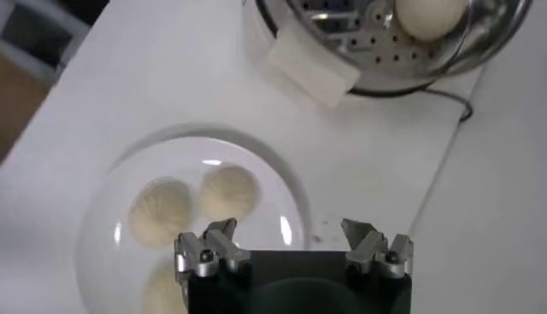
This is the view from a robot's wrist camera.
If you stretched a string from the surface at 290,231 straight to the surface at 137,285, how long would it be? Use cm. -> 22.7
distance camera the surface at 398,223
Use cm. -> 46.7
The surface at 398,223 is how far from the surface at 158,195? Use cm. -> 38.2
